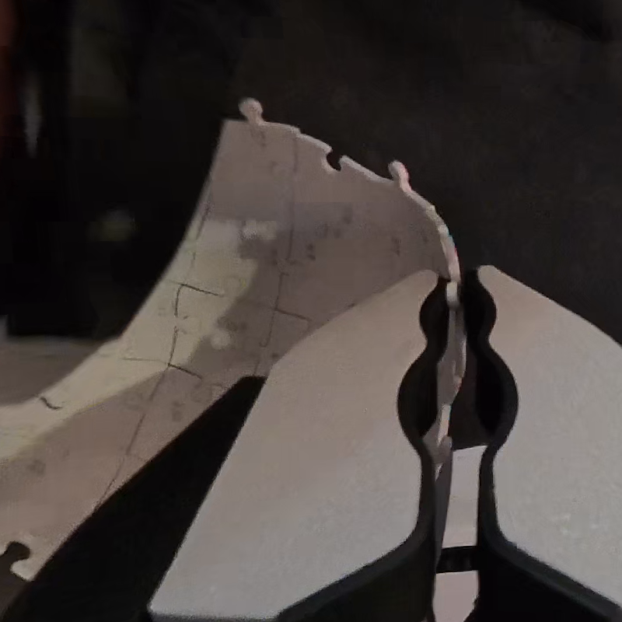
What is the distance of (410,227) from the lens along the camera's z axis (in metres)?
0.160

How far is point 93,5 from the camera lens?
69 millimetres

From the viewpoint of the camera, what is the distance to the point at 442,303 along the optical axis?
114mm

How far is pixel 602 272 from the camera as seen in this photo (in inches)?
9.20

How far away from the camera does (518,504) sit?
0.230ft

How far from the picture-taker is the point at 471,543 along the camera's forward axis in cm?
35.3

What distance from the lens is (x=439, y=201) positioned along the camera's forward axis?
24.4 cm

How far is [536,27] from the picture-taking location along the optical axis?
204 millimetres
